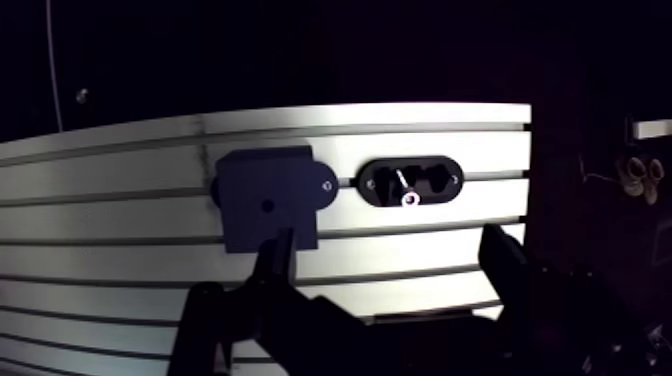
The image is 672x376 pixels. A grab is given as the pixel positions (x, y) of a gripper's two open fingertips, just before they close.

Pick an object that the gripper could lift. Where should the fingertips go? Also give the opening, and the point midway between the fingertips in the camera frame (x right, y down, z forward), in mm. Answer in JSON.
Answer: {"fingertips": [[413, 213], [421, 153]], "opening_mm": 56, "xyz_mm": [87, -7, 340]}

